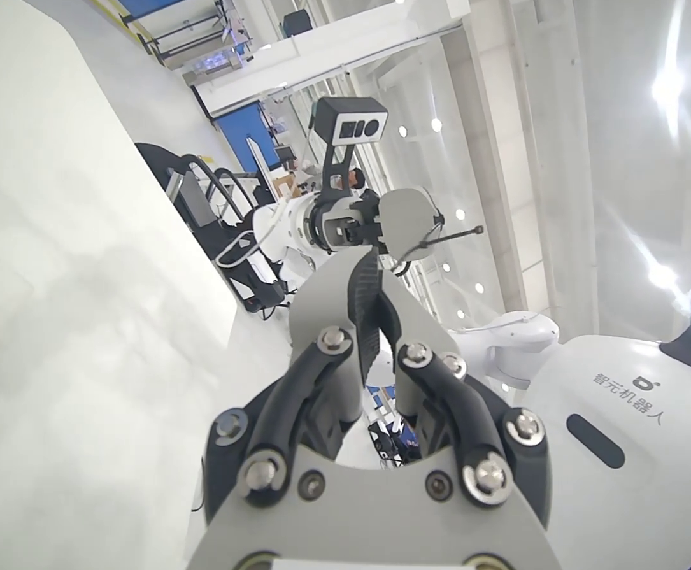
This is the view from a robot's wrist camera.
From the camera, how far is the surface at (71,416), in centimeters?
about 24 cm

In this picture, how far from the camera is the surface at (627,236), in centimeters?
about 298 cm

The surface at (627,236) and the surface at (659,422): distance, in centimeters?
about 398 cm

How far off is the surface at (210,99) from the surface at (95,136), in centimeters?
about 455 cm

From the camera, how far is the surface at (659,422), in centimeters?
about 25 cm

